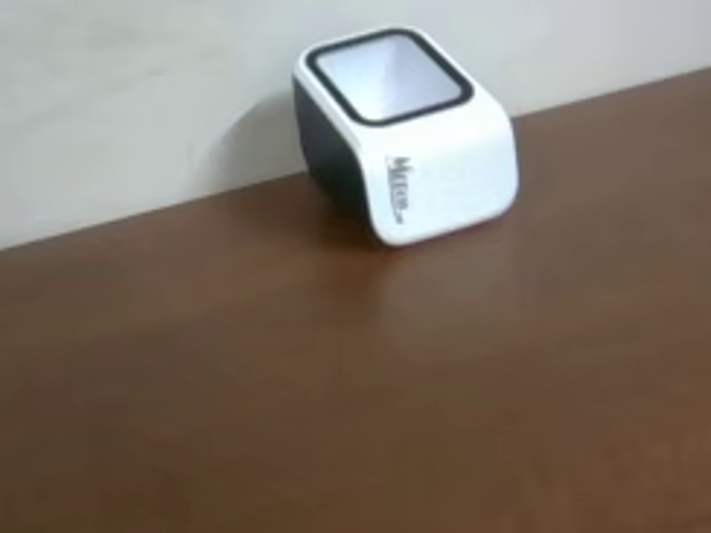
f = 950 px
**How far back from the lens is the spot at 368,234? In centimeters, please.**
56.8 cm

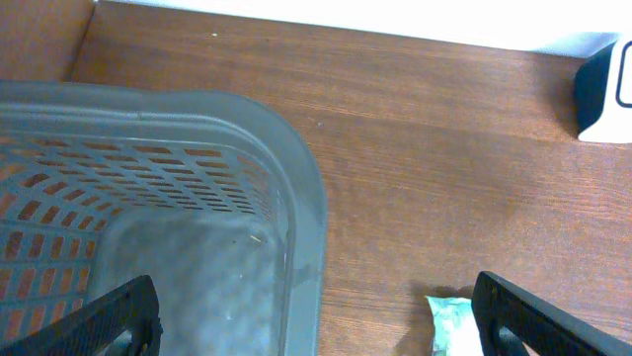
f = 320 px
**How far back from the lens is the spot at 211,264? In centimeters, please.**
41.3 cm

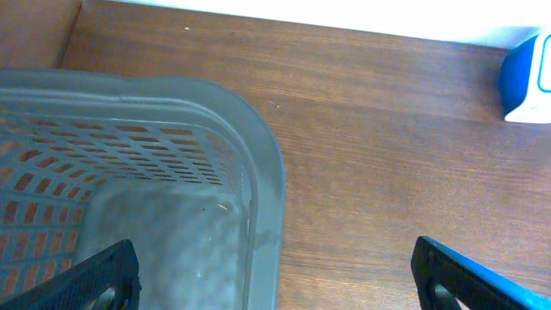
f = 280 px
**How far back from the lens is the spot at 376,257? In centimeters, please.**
41.9 cm

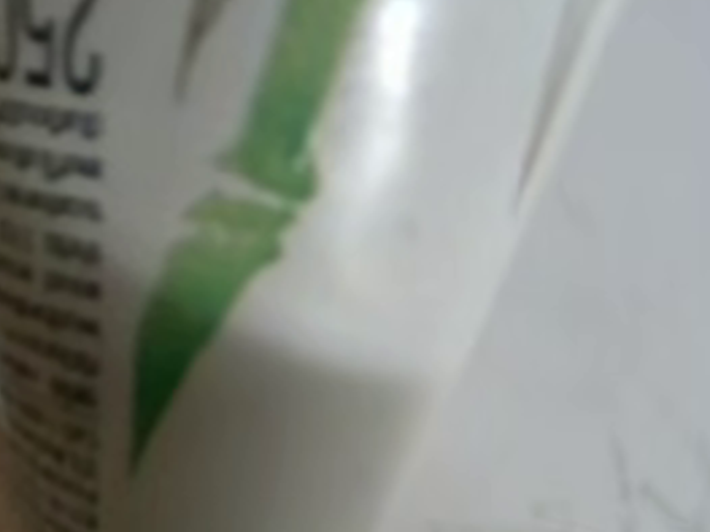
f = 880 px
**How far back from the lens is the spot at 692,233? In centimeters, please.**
21.1 cm

